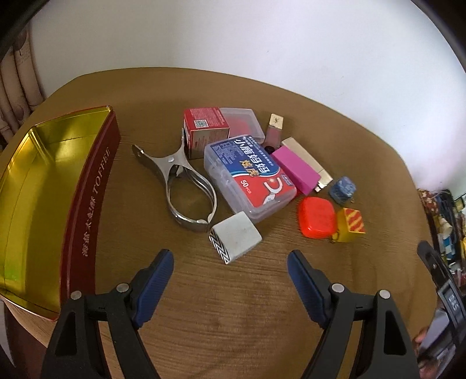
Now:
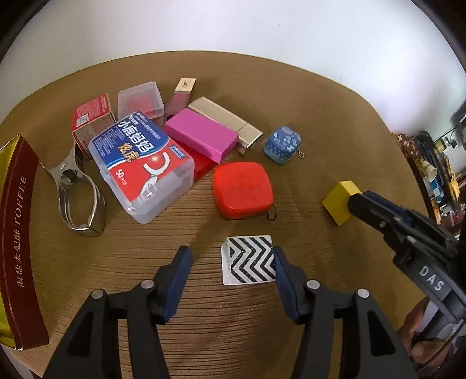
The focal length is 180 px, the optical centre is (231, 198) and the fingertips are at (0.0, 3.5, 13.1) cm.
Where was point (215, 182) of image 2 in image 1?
[301, 208]
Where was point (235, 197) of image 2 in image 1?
[316, 223]
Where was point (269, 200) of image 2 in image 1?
[334, 228]
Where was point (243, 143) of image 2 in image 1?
[319, 184]
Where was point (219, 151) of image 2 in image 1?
[310, 187]
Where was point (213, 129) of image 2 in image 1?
[306, 169]
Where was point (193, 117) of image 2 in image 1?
[291, 155]
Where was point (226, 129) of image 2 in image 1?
[313, 171]
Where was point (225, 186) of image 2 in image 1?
[310, 213]
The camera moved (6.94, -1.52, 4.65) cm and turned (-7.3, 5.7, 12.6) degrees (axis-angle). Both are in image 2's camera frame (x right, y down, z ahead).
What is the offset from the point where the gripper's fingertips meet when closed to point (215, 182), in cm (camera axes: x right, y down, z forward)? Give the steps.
Same point in image 1: (301, 208)
Lens distortion: too large to triangulate
Depth by eye: about 14.2 cm
Right of the camera = (x - centre x) * depth / focal length = (215 - 231) * 14.2 / 180 = -1.3 cm
Down from the camera = (y - centre y) * depth / focal length = (182 - 198) * 14.2 / 180 = -1.3 cm
From the fingertips = (right, down, depth) - fingertips = (-1.3, -1.3, 14.2) - (0.0, 3.5, 13.1) = (-1.3, -4.8, 1.1) cm
Between the fingers? no
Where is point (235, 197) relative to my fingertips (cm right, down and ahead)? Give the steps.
Same point in image 1: (316, 223)
Lens distortion: too large to triangulate
Depth by eye: about 13.6 cm
Right of the camera = (x - centre x) * depth / focal length = (235 - 231) * 13.6 / 180 = 0.3 cm
Down from the camera = (y - centre y) * depth / focal length = (197 - 198) * 13.6 / 180 = -0.1 cm
From the fingertips = (right, down, depth) - fingertips = (0.3, -0.1, 13.6) - (0.0, 3.5, 13.1) = (0.3, -3.6, 0.5) cm
Between the fingers? no
